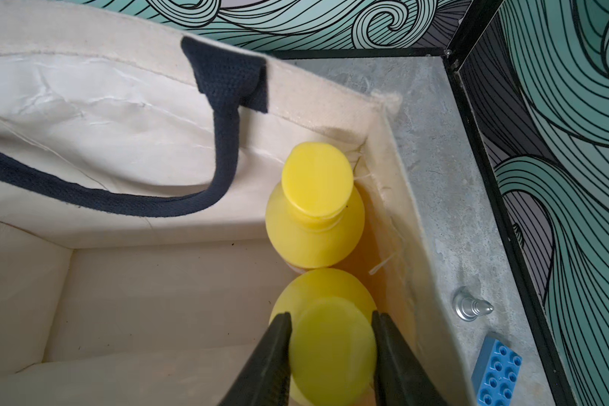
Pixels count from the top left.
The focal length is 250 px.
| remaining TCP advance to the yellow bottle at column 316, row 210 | 2 cm |
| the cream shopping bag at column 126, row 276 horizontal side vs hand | left |
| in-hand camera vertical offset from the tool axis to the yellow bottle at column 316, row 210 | 4 cm up |
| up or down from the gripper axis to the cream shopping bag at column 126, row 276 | down |
